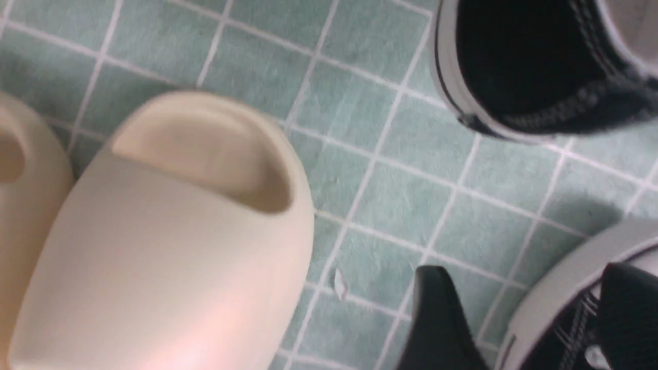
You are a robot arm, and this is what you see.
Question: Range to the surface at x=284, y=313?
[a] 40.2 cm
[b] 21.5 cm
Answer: b

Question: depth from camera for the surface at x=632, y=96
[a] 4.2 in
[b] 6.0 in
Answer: a

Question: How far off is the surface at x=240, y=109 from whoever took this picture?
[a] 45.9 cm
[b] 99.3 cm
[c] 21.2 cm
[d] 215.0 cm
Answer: c

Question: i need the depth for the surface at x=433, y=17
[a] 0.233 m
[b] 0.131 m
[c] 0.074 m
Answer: a

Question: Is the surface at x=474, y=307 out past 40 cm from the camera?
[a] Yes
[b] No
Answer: b

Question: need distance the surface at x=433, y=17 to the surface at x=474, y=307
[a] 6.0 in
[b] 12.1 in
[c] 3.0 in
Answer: a

